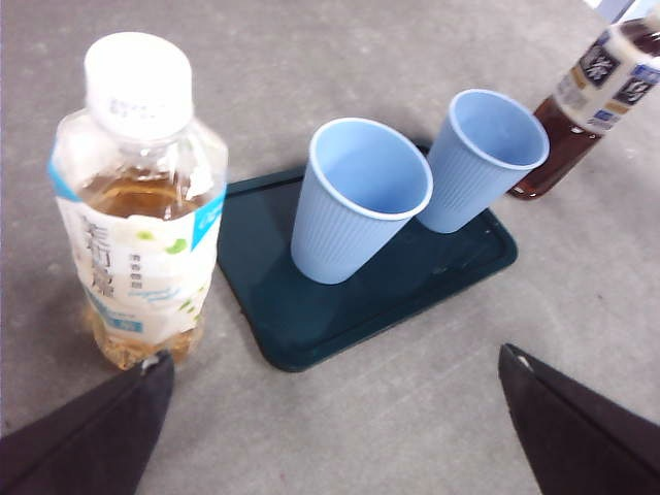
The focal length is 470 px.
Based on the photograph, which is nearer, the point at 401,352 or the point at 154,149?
the point at 154,149

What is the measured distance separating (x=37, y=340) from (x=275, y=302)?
0.492 feet

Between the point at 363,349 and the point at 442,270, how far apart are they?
110mm

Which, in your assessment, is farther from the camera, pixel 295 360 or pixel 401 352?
pixel 401 352

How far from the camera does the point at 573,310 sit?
0.438 metres

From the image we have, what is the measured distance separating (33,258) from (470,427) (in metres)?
0.326

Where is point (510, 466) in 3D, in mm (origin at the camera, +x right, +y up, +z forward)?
(124, -157, 337)

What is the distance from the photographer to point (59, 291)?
30.7cm

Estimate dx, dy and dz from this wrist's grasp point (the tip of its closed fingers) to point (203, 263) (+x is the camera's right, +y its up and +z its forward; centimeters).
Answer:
(-6.1, 2.3, 8.7)

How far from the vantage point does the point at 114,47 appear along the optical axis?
5.59 inches

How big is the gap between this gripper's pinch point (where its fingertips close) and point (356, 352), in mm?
230

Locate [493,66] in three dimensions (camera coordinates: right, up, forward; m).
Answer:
(0.209, 0.244, 0.632)

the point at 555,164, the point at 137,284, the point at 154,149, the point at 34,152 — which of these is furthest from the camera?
the point at 555,164

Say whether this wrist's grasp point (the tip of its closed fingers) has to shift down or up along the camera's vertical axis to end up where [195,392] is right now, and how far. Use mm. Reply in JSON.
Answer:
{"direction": "down", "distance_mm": 62}

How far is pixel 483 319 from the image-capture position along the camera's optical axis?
1.313 ft

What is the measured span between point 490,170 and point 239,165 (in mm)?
208

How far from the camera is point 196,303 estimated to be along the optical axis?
0.243 meters

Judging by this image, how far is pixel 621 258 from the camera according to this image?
0.500m

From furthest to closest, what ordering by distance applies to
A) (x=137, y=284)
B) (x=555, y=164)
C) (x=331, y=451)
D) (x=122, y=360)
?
(x=555, y=164) → (x=331, y=451) → (x=122, y=360) → (x=137, y=284)

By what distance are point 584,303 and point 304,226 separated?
0.294 m

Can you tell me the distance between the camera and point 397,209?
0.330 metres

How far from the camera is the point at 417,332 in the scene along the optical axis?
1.224ft

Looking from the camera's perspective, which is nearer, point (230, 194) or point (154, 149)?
point (154, 149)

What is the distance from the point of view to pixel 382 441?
31.9 centimetres

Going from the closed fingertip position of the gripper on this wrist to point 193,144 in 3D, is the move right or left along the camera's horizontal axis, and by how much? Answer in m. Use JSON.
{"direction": "left", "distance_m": 0.053}

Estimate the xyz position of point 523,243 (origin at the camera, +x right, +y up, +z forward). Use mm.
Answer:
(184, 4, 467)
